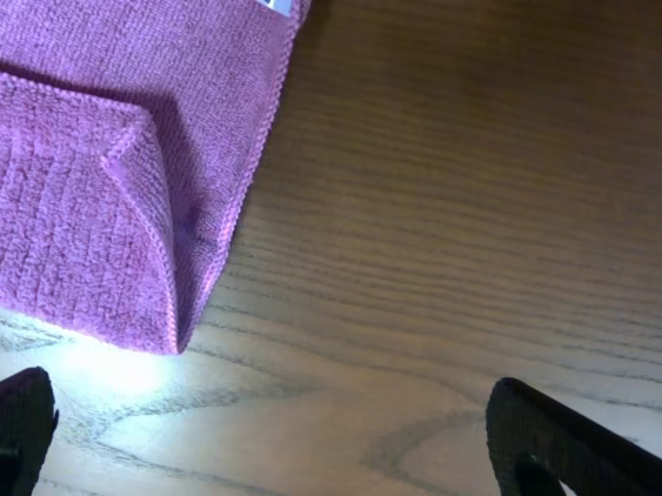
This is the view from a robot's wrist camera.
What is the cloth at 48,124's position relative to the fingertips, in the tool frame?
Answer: Left 7.8 cm, up 4.5 cm and forward 8.9 cm.
